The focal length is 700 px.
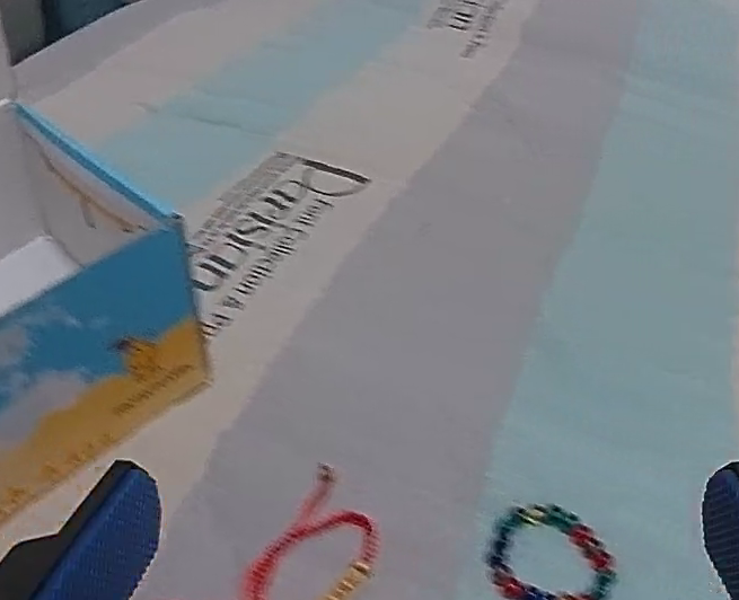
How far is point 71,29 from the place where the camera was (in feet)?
3.10

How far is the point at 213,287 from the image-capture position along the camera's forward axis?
0.48 m

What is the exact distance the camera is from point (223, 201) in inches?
22.35

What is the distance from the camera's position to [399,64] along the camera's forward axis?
30.95 inches

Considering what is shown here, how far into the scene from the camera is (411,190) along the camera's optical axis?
587 mm

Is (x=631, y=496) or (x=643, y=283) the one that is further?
(x=643, y=283)

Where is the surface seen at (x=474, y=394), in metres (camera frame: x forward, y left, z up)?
(0.416, -0.063, -0.057)

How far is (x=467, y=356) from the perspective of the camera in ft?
1.44

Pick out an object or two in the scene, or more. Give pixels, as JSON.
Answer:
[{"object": "multicoloured bead bracelet", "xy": [550, 557]}]

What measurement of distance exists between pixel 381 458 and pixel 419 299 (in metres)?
0.14

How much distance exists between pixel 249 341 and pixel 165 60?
497 millimetres

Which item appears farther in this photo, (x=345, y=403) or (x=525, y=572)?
(x=345, y=403)

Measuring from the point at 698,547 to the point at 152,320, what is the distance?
314mm

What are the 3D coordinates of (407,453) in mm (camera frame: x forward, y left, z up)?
(380, -21, -86)

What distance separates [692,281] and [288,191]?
340 mm

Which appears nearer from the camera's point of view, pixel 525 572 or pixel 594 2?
pixel 525 572

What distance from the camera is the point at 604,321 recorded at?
18.43 inches

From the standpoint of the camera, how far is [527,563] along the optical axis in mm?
328
